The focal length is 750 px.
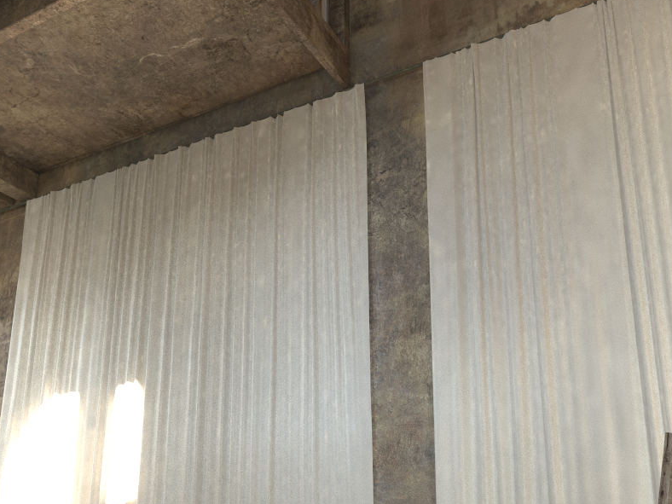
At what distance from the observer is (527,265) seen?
9786mm

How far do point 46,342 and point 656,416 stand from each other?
34.7 ft

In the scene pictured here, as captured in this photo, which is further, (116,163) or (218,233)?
(116,163)

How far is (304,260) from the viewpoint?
37.7ft

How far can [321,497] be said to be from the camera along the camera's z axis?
9.92 meters

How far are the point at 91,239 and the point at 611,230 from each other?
9.27 m

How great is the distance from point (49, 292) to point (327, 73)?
658 cm

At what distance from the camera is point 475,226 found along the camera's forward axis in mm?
10278

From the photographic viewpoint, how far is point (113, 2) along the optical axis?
11622 mm

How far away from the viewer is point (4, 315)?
1491cm

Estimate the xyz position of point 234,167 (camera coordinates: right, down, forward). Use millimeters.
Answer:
(-1707, -1397, 12994)

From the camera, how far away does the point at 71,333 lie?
13528 mm

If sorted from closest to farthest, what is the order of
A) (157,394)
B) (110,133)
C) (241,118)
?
(157,394) → (241,118) → (110,133)

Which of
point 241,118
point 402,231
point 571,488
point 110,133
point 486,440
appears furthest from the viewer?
point 110,133

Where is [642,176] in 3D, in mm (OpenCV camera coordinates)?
(3738, -902, 9451)

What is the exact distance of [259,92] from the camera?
13.5 metres

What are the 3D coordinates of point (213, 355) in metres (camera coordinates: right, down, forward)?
(-1.93, 1.62, 11.72)

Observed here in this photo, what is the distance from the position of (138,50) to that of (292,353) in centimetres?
552

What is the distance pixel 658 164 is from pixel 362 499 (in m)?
5.59

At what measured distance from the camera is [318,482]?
10003mm

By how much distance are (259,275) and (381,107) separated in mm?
3213

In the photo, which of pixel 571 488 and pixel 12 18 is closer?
pixel 571 488

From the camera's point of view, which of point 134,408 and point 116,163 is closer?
point 134,408
